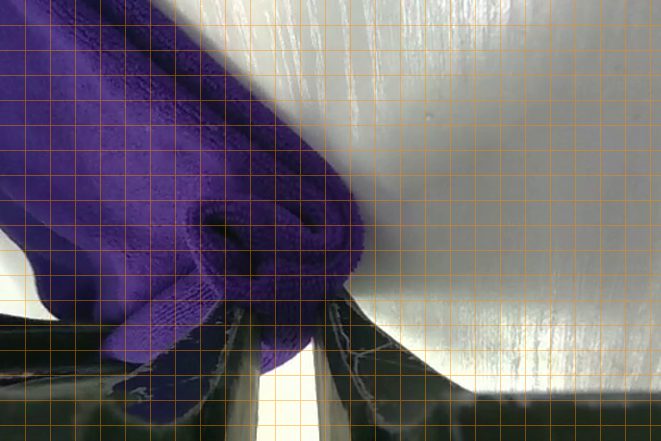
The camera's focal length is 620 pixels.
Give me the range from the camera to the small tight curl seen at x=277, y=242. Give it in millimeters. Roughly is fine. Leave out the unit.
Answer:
136
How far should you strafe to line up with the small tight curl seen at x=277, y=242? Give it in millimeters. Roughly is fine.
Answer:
left: 2
